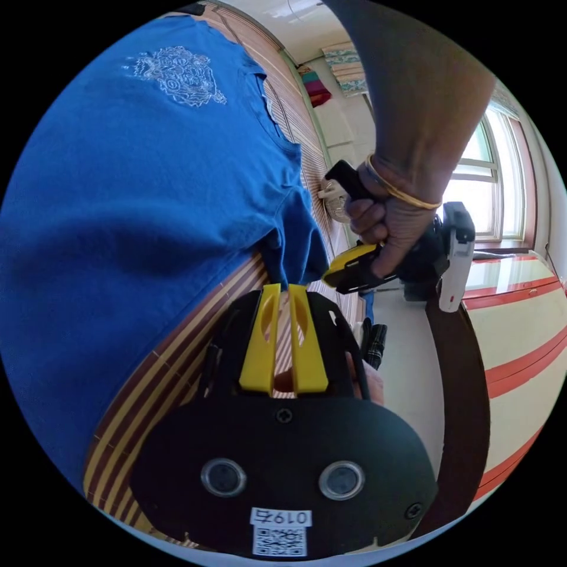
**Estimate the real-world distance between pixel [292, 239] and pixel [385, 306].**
2.662 metres.

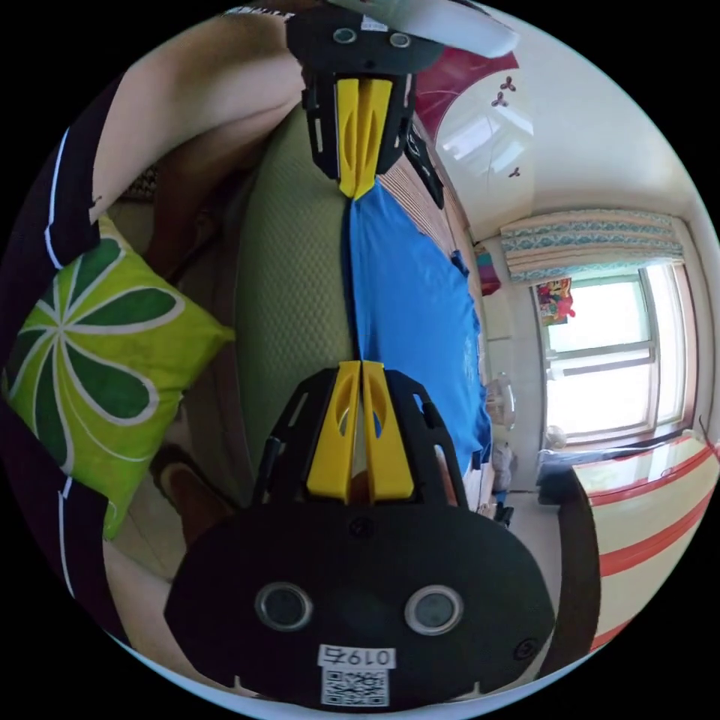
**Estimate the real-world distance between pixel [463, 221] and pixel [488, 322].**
1.371 metres.

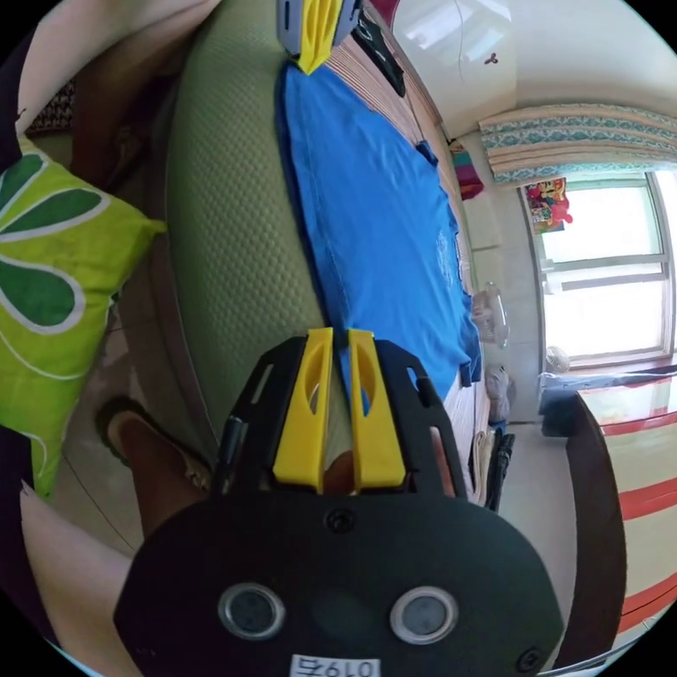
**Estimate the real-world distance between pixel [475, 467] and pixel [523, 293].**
2.277 metres.

